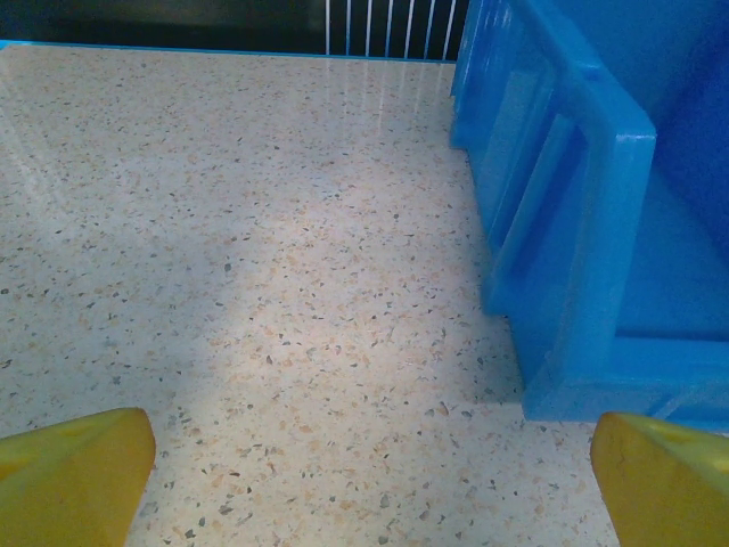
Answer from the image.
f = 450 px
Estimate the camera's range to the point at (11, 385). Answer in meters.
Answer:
0.171 meters.
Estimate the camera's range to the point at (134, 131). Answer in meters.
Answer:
0.293 meters.
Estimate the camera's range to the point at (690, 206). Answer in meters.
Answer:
0.264 meters.
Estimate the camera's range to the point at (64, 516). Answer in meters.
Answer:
0.069 meters.
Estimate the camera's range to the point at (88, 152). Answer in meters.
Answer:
0.274 meters.
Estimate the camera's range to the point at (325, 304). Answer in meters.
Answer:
0.206 meters.
